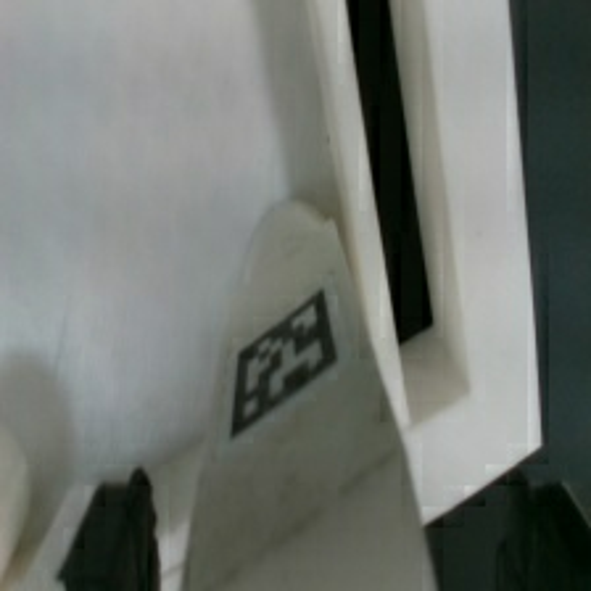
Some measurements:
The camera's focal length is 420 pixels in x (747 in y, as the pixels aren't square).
In this photo, of pixel [280, 220] and pixel [452, 212], the more distant one is pixel [280, 220].
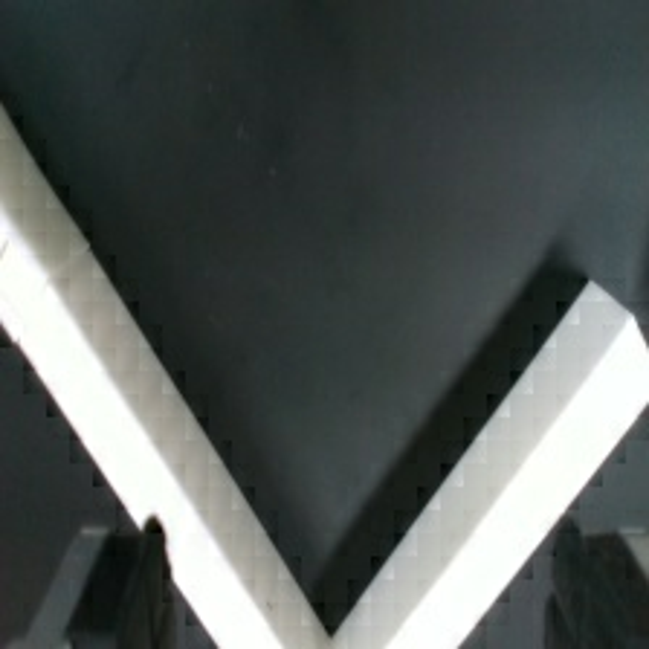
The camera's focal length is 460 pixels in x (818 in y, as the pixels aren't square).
In this photo, of pixel [13, 97] and pixel [18, 511], the more distant one is pixel [18, 511].
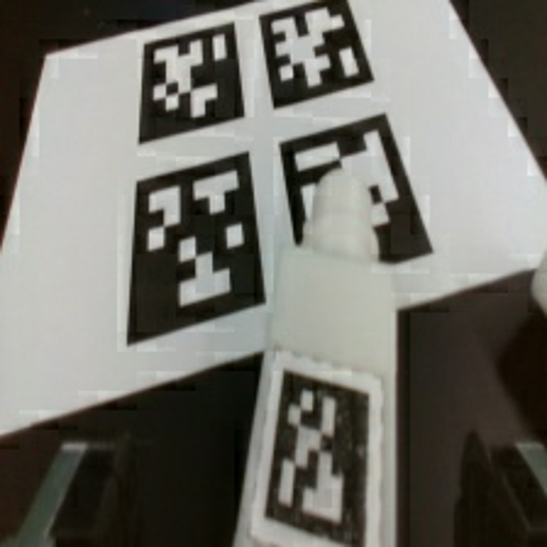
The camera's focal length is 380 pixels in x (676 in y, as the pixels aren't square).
In this photo, of pixel [264, 135] and pixel [52, 457], the more distant one is pixel [264, 135].
